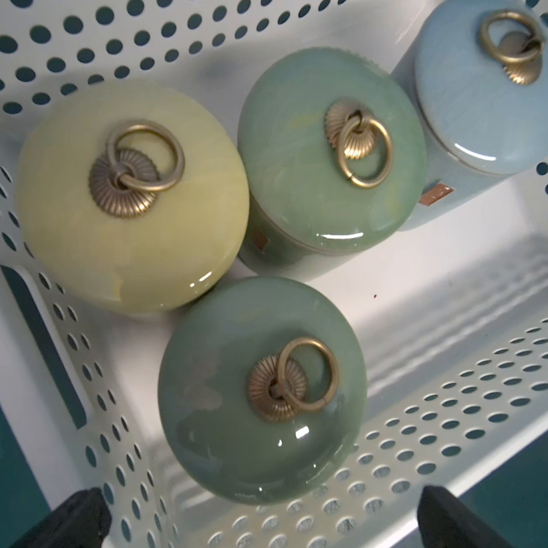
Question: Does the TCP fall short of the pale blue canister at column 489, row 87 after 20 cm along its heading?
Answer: no

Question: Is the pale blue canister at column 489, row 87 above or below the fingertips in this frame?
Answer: above

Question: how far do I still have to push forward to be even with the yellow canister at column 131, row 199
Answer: 4.4 cm

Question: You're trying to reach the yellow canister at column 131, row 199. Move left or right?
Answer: left

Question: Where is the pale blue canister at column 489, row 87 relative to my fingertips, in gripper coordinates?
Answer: 9.2 cm right, 10.2 cm up, 9.4 cm forward

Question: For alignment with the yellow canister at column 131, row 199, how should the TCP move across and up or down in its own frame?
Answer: 4.2 cm left, 7.0 cm up

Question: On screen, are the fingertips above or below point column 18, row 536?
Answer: above

